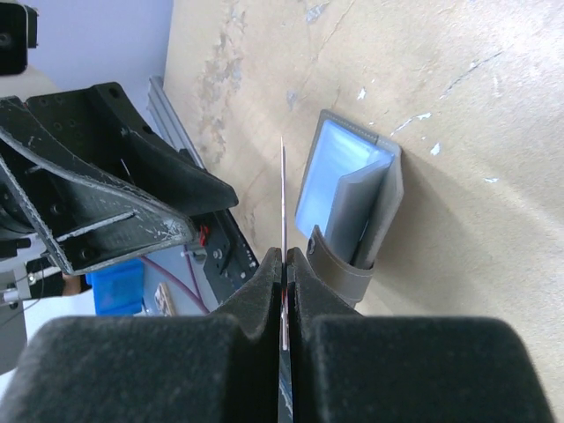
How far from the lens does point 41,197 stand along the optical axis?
0.184 m

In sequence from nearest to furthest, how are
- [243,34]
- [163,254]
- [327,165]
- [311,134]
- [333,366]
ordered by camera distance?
[333,366]
[327,165]
[311,134]
[243,34]
[163,254]

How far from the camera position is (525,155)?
0.551 feet

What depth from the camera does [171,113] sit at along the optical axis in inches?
22.57

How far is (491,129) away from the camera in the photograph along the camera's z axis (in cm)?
17.9

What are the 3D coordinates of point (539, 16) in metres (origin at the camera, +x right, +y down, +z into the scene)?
(0.115, -0.091, 0.156)

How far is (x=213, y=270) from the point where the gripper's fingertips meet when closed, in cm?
36.3

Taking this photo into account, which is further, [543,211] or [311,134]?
[311,134]

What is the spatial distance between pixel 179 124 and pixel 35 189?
15.58 inches

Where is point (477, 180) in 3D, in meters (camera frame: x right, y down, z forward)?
(0.104, -0.020, 0.188)

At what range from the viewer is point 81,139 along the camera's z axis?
21.8cm

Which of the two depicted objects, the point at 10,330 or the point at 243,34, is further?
the point at 10,330

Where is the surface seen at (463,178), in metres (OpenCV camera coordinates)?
(0.099, -0.021, 0.195)

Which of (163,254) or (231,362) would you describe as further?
(163,254)

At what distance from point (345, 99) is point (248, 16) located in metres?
0.170

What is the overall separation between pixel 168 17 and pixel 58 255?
0.503m

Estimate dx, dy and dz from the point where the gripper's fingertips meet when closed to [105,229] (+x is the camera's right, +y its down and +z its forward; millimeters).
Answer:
(-102, -8, 45)

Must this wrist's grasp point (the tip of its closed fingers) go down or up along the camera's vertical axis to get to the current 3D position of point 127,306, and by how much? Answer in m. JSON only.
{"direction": "down", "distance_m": 0.217}

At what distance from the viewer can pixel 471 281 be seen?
0.651 ft

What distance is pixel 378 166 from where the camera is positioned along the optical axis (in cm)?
21.2

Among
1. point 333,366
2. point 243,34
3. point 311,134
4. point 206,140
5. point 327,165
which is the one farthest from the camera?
point 206,140

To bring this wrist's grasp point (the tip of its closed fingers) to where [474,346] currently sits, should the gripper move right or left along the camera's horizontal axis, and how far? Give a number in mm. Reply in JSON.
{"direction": "right", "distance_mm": 19}

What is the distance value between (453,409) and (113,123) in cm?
24.9

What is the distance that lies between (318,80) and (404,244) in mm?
148

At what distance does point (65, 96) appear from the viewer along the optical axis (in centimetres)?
21.5

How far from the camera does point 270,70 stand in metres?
0.332

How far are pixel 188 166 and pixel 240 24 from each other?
0.228 m
